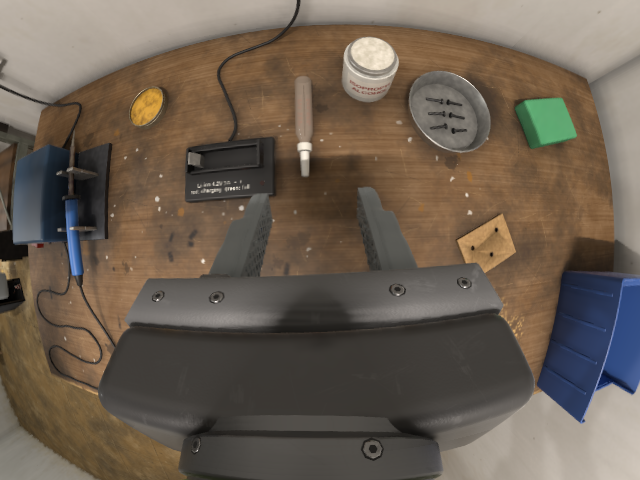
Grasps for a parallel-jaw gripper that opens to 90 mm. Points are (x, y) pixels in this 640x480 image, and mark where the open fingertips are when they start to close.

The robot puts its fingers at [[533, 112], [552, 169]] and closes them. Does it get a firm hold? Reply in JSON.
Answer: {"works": false, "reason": "finger_hits_object"}

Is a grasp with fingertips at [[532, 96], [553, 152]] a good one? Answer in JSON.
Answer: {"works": true}

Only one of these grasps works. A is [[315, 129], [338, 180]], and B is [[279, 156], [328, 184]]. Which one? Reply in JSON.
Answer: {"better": "B", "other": "misses"}

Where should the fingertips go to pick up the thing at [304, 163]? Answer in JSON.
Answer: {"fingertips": [[288, 162], [322, 161]]}

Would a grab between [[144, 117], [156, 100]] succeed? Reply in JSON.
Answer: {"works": false, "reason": "too_narrow"}

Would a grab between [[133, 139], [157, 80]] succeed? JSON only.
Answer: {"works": true}

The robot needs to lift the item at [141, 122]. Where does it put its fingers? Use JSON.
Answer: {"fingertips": [[133, 134], [168, 84]]}

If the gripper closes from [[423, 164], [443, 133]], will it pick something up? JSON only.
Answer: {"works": true}

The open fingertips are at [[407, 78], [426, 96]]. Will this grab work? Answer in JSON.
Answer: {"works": true}

